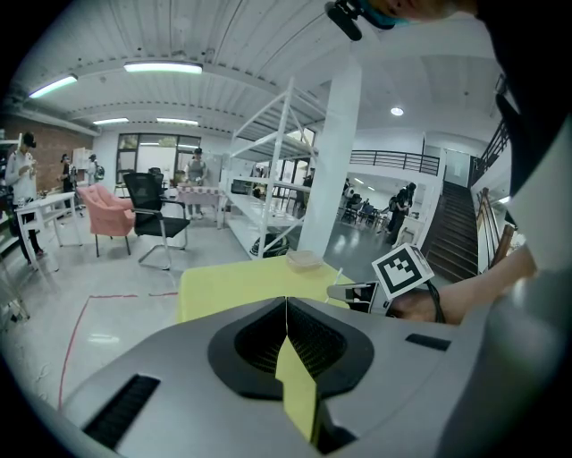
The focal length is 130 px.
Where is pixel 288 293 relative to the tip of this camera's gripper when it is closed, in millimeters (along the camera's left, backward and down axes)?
(-4, -329, 169)

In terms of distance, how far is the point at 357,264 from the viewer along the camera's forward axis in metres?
1.75

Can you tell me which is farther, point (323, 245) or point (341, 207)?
point (341, 207)

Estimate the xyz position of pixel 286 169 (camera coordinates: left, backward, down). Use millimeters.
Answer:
(-92, -6690, -3114)

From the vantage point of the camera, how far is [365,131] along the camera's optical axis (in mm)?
4944

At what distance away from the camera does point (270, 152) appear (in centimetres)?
176.2

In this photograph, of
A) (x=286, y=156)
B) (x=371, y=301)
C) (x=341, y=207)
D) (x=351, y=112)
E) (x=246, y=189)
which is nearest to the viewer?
(x=371, y=301)

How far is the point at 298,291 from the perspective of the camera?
1.519ft

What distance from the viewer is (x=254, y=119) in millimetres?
1501

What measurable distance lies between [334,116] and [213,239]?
232.6cm

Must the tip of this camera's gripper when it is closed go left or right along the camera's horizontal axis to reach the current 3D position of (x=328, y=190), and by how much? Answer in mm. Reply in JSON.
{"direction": "right", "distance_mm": 404}

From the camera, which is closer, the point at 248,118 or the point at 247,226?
the point at 247,226

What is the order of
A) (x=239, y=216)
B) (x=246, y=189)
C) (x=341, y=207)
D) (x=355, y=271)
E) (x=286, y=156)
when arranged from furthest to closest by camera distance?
(x=246, y=189), (x=341, y=207), (x=239, y=216), (x=286, y=156), (x=355, y=271)

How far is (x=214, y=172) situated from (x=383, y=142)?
23.076 ft

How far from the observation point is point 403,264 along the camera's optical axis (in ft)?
0.50

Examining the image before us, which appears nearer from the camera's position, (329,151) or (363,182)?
(329,151)

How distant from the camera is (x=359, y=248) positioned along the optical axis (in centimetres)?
234.8

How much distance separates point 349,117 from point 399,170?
522.0cm

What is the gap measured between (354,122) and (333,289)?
154.9cm

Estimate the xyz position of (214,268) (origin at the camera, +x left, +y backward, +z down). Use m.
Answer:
(0.266, -0.465, 0.149)

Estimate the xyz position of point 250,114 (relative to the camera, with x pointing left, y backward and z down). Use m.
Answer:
(0.942, -3.038, -3.180)

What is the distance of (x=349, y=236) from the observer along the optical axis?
2952 mm

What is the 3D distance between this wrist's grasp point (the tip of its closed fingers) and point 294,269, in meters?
0.46

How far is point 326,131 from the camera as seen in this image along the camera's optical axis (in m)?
1.12

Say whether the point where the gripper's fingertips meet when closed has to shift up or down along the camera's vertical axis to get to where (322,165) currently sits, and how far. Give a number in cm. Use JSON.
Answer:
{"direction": "up", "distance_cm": 66.2}

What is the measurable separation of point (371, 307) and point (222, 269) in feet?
1.58

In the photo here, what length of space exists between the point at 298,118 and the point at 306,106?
11.24 inches
